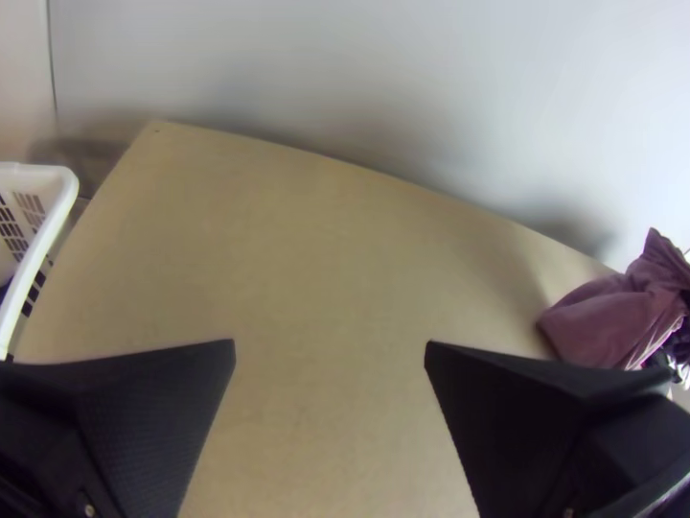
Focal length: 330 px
point (422, 220) distance to camera: 45.9cm.
point (353, 29) / point (422, 220) distance: 30.0cm.
point (540, 118) to point (93, 269) straight line: 69.4cm.
point (214, 441) depth from viewpoint: 22.9cm.
